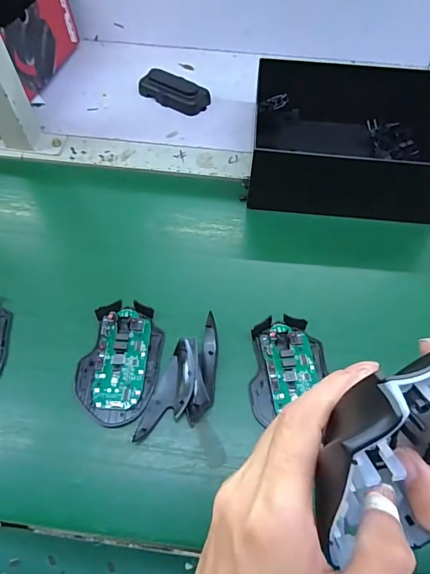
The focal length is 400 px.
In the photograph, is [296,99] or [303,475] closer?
[303,475]

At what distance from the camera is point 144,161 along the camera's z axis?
0.52 meters

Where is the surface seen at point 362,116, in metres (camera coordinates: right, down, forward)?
(0.208, -0.240, 0.556)

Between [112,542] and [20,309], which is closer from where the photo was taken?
[112,542]

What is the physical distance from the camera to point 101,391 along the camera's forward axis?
0.36 m

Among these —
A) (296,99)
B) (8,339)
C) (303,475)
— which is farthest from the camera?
(296,99)

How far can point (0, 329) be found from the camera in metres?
0.39

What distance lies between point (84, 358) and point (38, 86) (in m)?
0.43

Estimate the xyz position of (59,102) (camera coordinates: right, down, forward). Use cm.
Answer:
(-22.8, -27.0, 57.9)

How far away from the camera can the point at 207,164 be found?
1.714 ft

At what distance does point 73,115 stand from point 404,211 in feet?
1.53

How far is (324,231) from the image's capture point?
1.645 ft

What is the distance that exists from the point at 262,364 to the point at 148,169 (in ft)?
0.97

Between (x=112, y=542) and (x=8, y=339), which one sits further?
(x=8, y=339)

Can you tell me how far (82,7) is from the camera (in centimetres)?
63.6

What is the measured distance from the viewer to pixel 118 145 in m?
0.54

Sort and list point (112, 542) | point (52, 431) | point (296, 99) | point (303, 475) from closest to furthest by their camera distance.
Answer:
1. point (303, 475)
2. point (112, 542)
3. point (52, 431)
4. point (296, 99)

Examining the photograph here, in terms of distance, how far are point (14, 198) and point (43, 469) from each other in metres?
0.32

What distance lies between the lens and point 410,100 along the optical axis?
1.712 feet

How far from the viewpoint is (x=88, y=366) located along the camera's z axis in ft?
1.22

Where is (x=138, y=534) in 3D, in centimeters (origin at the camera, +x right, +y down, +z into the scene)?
(-6.1, 19.8, 31.6)

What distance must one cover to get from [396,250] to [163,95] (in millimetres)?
390

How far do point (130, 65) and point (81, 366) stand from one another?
508mm
